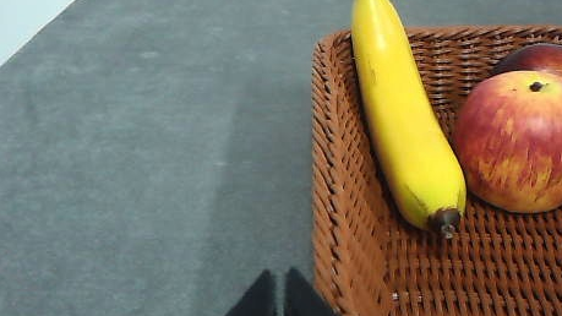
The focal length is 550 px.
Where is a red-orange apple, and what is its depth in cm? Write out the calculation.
Location: (525, 140)
Opposite edges: (524, 71), (524, 212)
Span in pixels = 212 - 71 = 141 px
Actual span: about 7.5 cm
Depth = focal length * actual span / span in pixels = 550 * 7.5 / 141 = 29.3 cm
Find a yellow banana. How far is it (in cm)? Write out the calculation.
Location: (400, 115)
Opposite edges: (363, 108), (421, 84)
Span in pixels = sqrt((421 - 363)^2 + (108 - 84)^2) = 63 px
Actual span: about 3.7 cm
Depth = focal length * actual span / span in pixels = 550 * 3.7 / 63 = 32.3 cm
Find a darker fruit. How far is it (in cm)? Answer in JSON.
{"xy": [552, 60], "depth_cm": 32.8}
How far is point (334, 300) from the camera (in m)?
0.192
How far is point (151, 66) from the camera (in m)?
0.501
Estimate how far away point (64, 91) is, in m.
0.461
